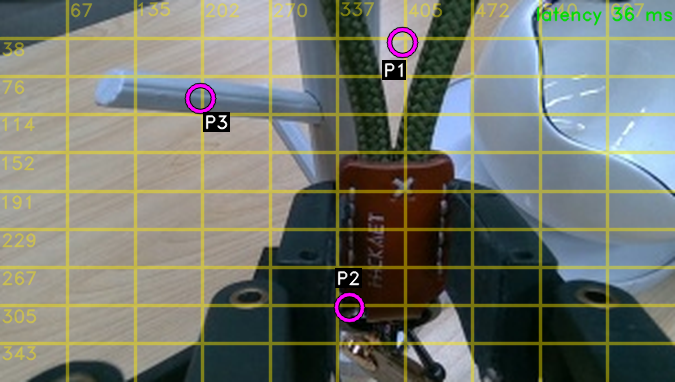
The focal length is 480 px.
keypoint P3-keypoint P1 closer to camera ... keypoint P3
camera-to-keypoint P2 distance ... 96 millimetres
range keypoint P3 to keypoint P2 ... 51 millimetres
